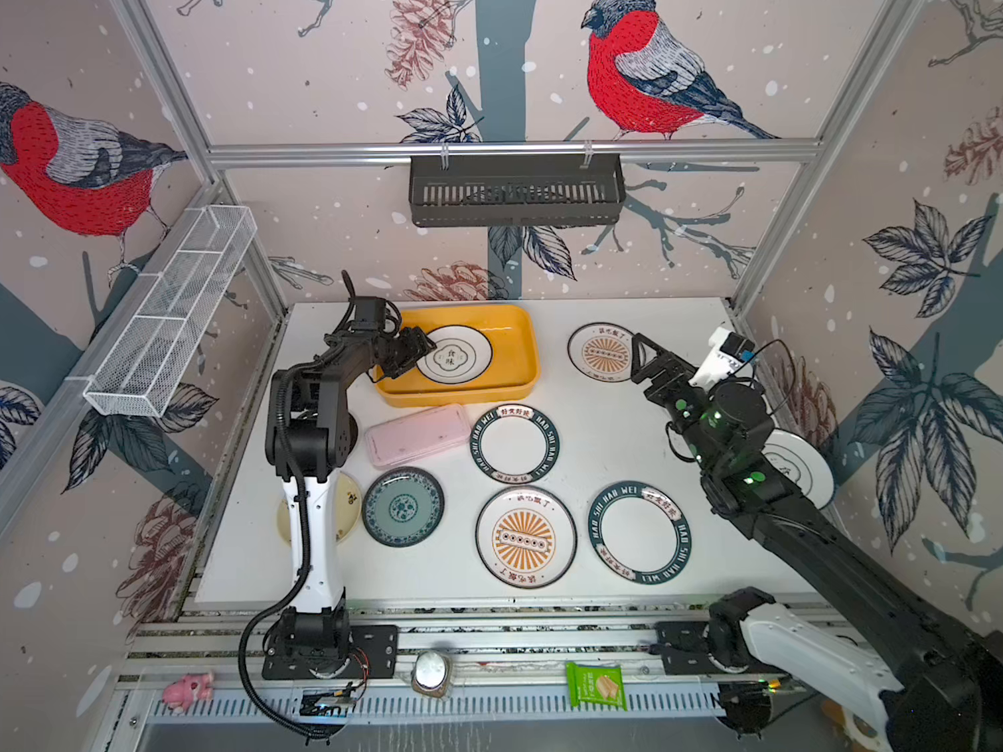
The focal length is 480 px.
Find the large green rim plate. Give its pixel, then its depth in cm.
(638, 530), 86.1 cm
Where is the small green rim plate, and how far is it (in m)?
(512, 443), 0.974 m
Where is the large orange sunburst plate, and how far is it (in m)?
(526, 538), 0.852 m
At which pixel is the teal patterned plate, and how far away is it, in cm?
(402, 506), 89.3 cm
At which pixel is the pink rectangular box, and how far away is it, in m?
(435, 430), 0.979 m
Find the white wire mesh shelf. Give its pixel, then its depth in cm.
(138, 379), 70.3 cm
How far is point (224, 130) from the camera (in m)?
0.92
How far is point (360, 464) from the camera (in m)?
0.95
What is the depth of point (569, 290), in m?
1.25
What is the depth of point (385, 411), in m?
1.02
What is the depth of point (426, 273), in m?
1.20
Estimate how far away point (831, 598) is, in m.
0.54
